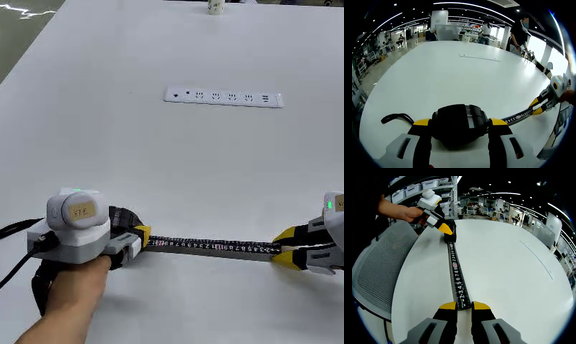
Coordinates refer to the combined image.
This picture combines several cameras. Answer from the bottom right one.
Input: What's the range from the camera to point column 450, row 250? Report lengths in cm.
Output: Approximately 21.8 centimeters.
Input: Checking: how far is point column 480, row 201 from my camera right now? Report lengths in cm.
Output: Approximately 376.1 centimeters.
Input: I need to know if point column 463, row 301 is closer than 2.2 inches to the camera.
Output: No.
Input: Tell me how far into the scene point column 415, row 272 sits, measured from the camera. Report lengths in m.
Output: Approximately 0.170 meters.
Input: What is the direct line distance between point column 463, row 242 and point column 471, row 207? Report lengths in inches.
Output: Approximately 171.5 inches.
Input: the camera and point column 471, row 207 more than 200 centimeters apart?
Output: Yes.
